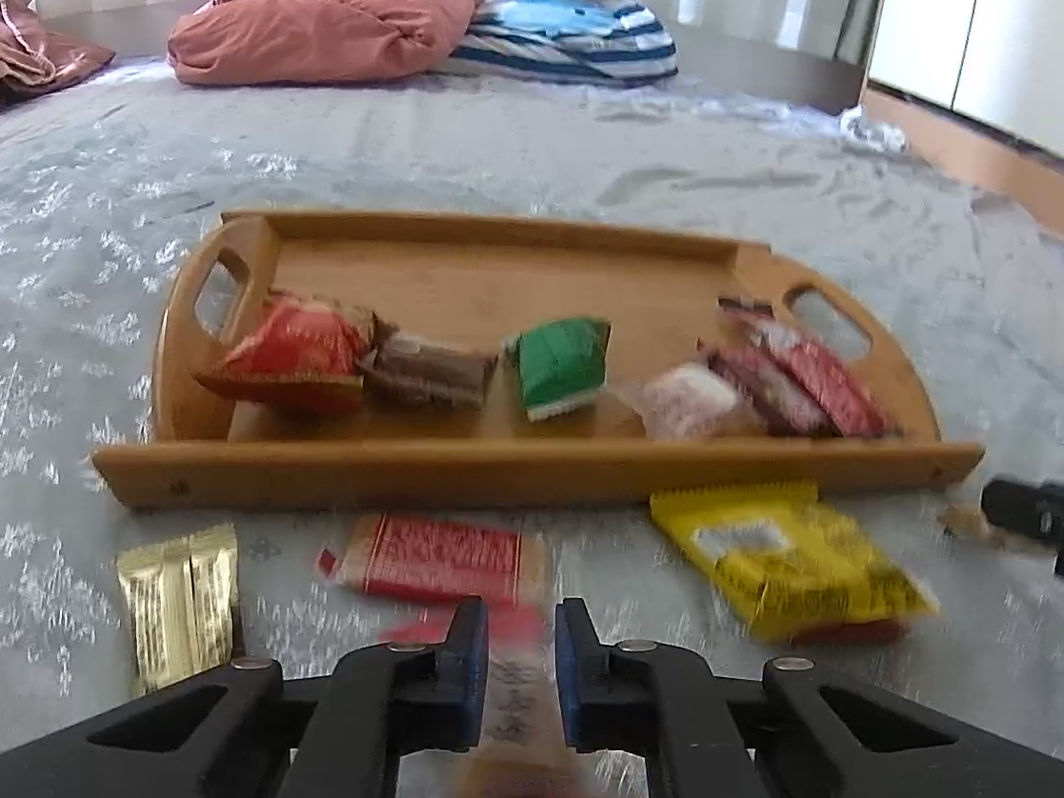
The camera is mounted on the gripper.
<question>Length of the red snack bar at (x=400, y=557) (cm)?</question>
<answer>6.7</answer>
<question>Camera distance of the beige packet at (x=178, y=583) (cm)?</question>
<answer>19.5</answer>
